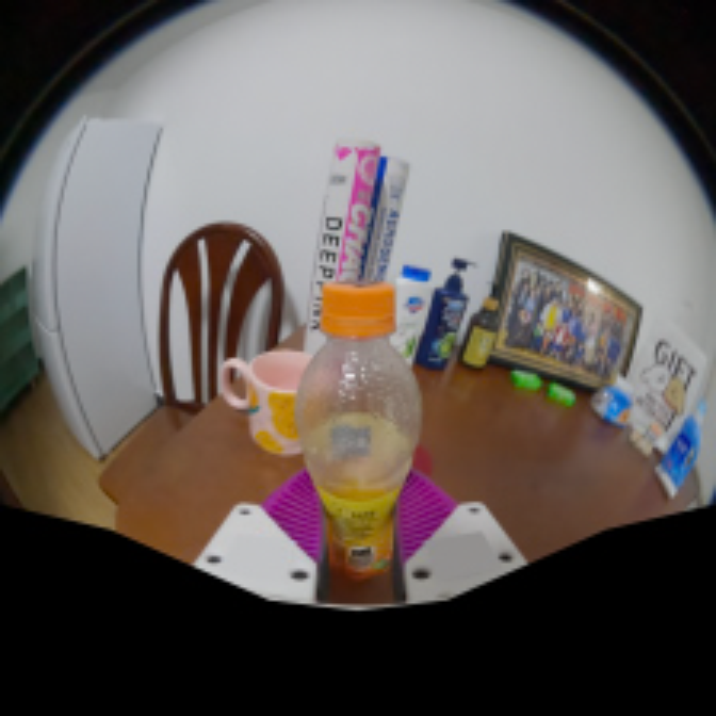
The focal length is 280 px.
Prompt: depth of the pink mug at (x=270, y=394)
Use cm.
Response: 27.3cm

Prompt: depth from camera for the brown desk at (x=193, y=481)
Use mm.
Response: 243mm

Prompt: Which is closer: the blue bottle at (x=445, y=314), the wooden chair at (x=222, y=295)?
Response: The blue bottle

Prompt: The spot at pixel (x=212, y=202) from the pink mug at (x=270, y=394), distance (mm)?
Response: 818mm

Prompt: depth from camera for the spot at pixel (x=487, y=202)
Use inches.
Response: 24.0in

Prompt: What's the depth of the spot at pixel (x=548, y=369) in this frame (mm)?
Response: 674mm

